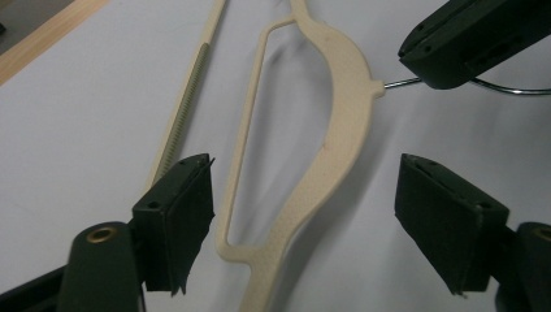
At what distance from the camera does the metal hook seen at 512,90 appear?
Around 16.0 centimetres.

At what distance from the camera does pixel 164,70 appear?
Around 22.0 centimetres.

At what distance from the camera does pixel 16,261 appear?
Around 16.0 centimetres.

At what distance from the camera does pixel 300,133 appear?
Around 17.2 centimetres.

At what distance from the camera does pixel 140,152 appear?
Around 18.4 centimetres.

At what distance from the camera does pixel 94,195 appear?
Around 17.4 centimetres.

